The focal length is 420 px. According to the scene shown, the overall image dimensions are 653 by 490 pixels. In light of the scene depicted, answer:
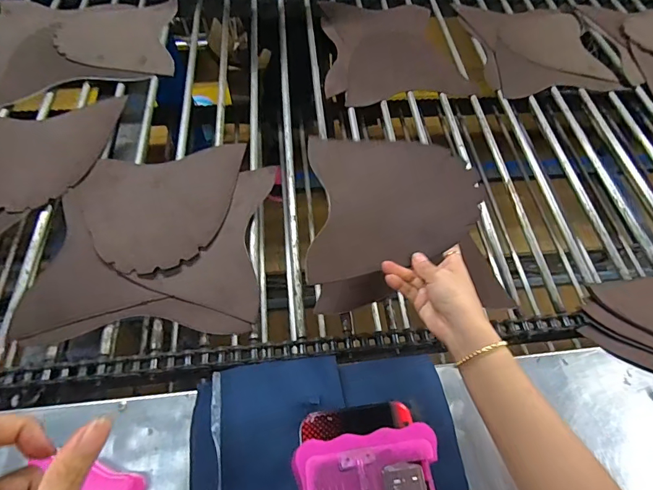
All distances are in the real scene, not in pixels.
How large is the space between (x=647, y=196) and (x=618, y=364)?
12.85 inches

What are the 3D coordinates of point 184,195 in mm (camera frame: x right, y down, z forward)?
(-205, -71, 623)

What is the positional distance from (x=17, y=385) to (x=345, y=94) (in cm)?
63.3

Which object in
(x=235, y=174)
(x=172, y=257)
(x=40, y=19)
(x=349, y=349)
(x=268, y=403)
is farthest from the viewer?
(x=40, y=19)

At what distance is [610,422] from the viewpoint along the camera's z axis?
435 mm

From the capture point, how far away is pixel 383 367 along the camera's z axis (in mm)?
464

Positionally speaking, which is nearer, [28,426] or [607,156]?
[28,426]

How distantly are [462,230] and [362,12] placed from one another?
64.9 cm

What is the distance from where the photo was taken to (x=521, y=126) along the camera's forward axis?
71.7 cm

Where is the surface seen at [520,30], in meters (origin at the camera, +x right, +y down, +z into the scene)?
(0.418, -0.458, 0.888)

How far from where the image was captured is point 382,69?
2.618ft

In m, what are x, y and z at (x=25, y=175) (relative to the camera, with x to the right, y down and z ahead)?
(-0.432, -0.099, 0.633)

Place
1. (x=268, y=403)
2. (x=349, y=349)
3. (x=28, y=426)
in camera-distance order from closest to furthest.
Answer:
(x=28, y=426) < (x=268, y=403) < (x=349, y=349)

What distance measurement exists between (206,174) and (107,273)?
0.664 feet

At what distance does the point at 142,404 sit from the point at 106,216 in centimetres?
27.0

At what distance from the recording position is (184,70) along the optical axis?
2.570ft

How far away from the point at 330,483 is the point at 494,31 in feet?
3.06

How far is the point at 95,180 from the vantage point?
62.5cm

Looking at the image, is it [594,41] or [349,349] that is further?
[594,41]

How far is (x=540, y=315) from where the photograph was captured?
531 millimetres

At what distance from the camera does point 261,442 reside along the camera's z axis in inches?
16.19

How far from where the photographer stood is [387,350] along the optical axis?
1.661ft

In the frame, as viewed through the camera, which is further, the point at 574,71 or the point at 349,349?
the point at 574,71
